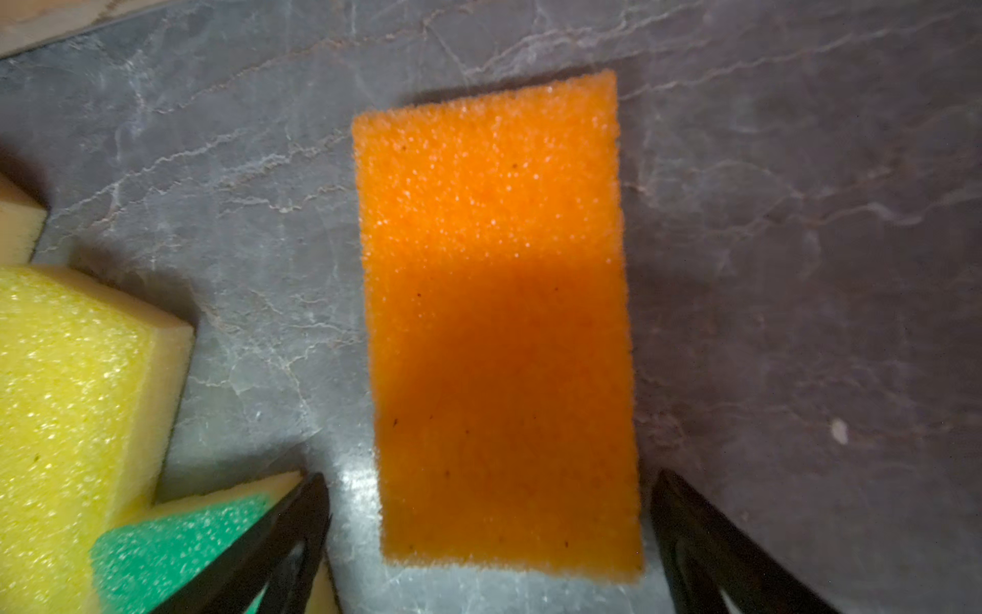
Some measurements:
the shelved orange sponge at pixel (x=489, y=193) width across (cm): 7
farther from viewpoint the yellow sponge at pixel (x=93, y=350) vs the shelved orange sponge at pixel (x=489, y=193): yellow sponge
the shelved orange sponge at pixel (x=489, y=193) ↔ the yellow sponge at pixel (x=93, y=350) distance (cm): 13
